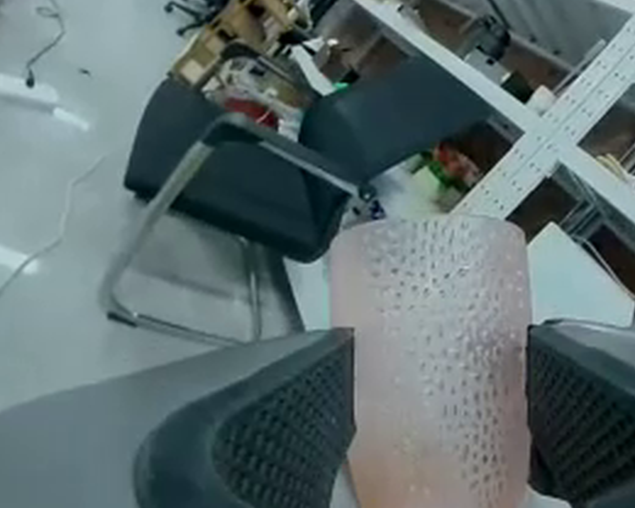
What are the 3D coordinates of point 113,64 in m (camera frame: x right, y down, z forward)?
(-1.058, -0.841, 1.661)

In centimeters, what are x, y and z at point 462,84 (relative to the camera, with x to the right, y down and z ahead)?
(38.2, -45.8, 87.3)

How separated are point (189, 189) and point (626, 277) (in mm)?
1320

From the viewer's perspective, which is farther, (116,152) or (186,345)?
(116,152)

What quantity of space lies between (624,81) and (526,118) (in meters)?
0.26

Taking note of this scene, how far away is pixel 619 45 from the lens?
56.3 centimetres

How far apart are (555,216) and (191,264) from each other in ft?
4.34

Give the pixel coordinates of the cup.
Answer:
[433, 355]

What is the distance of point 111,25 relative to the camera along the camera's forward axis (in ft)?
6.13

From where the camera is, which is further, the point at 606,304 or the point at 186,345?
the point at 186,345

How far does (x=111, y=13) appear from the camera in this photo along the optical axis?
76.51 inches

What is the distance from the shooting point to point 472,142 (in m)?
1.48

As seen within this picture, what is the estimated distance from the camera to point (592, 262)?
0.63 meters

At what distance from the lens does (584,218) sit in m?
1.07

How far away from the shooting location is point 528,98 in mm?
862

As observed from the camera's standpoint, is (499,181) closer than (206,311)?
Yes

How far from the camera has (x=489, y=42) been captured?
3.217 feet

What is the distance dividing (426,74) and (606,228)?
839 millimetres
